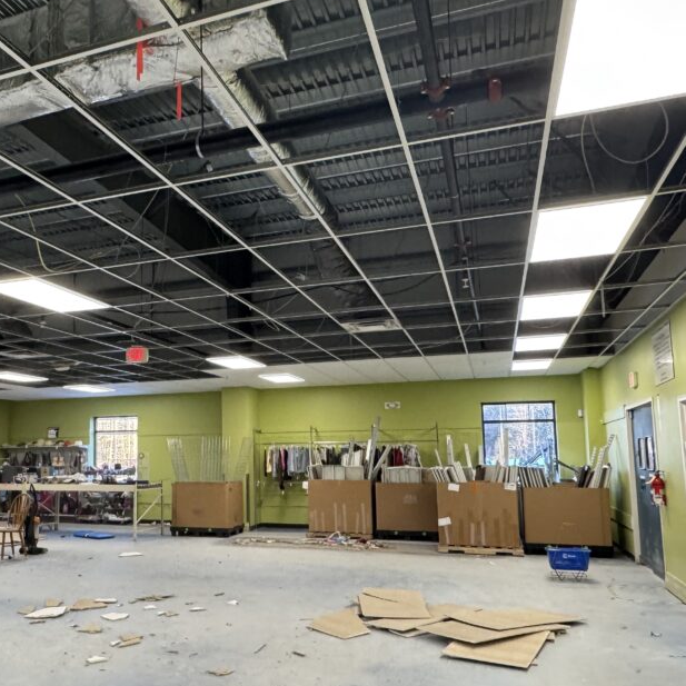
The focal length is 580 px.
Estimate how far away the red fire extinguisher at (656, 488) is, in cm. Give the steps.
Opposite edges: (654, 472), (665, 505)
Actual size: about 38.0 cm
Size in the image = sqrt((665 - 654)^2 + (505 - 472)^2) = 35 px
Depth = focal length * actual size / size in the image = 580 * 38.0 / 35 = 629.7 cm
